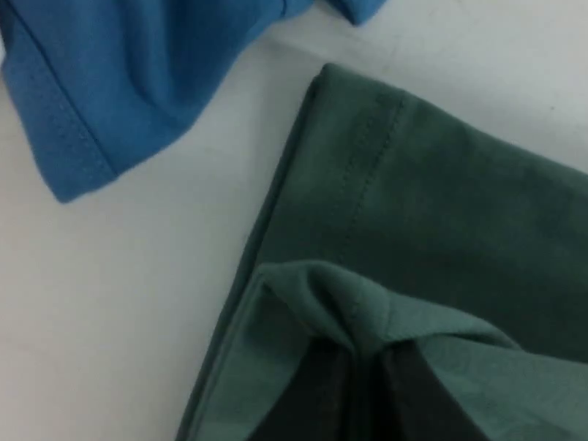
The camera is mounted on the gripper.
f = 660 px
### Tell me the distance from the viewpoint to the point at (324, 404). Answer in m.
The point at (324, 404) sits about 0.089 meters away.

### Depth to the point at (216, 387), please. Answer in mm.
Depth: 172 millimeters.

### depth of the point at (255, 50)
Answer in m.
Somewhere near 0.172 meters.

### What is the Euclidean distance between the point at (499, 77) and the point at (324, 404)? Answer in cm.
Roughly 12.3 centimeters in a straight line.

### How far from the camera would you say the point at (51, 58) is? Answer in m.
0.144 meters from the camera.

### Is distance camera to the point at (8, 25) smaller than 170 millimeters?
Yes

